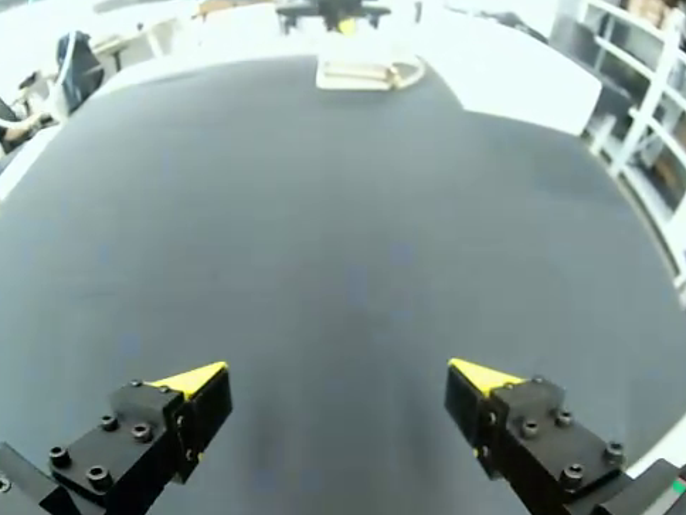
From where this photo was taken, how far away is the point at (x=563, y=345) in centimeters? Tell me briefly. Approximately 22.3 cm.
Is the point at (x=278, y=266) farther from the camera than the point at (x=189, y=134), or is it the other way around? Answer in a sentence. I'd go with the point at (x=189, y=134).
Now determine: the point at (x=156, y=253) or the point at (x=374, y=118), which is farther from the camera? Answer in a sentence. I think the point at (x=374, y=118).
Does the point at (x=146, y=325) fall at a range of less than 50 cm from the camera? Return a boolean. True
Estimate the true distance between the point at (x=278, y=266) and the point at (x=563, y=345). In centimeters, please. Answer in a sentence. I get 28.0 cm.
